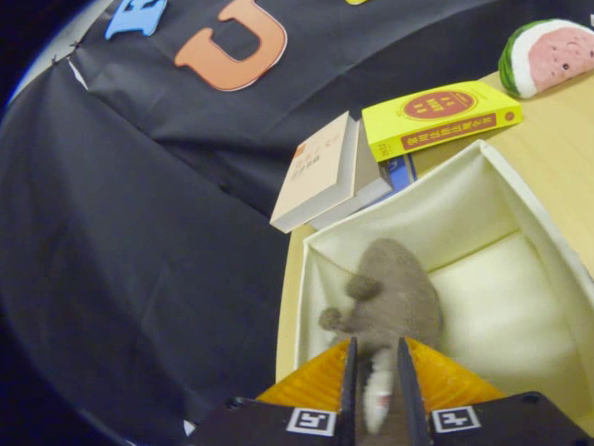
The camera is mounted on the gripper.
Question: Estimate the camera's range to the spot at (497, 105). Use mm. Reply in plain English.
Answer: The depth is 306 mm.

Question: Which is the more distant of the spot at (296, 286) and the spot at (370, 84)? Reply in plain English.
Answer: My answer is the spot at (370, 84).

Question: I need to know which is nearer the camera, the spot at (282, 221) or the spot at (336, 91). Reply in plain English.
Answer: The spot at (282, 221).

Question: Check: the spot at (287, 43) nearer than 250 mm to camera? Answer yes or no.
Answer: no

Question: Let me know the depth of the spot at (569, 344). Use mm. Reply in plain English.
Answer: I'd say 118 mm.

